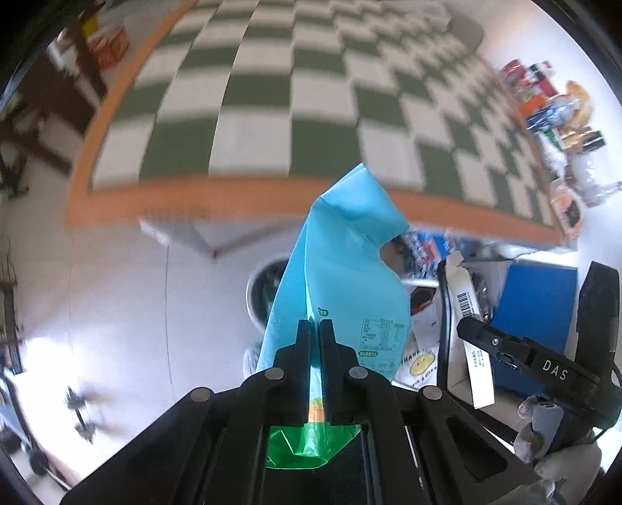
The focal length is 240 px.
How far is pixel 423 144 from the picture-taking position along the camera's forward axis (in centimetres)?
25.0

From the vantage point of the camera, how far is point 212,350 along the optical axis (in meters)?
0.824

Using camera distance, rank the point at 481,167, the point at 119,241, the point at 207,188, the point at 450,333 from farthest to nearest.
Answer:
the point at 119,241, the point at 450,333, the point at 481,167, the point at 207,188

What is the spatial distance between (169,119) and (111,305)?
94.8 cm

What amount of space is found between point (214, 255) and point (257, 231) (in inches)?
7.93

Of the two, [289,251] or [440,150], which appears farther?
[289,251]

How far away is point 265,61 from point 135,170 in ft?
0.682

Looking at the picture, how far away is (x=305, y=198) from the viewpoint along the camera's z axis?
0.673ft

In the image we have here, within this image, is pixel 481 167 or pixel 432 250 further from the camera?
pixel 432 250

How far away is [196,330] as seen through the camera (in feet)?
2.687

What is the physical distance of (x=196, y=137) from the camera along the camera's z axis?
0.620 feet

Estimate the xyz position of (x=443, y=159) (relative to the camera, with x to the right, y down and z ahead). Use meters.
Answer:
(0.169, -0.136, 0.255)

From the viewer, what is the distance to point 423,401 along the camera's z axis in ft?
0.212

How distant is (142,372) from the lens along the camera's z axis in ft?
2.399

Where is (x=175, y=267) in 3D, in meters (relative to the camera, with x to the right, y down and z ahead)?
(-0.539, 0.013, 0.828)

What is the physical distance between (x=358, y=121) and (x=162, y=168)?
21.2 centimetres

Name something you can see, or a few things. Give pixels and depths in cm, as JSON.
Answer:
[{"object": "round bin", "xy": [259, 295], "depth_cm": 67.9}, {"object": "green-and-white checkered table", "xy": [272, 97], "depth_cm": 21.3}]

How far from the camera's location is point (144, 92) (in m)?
0.178
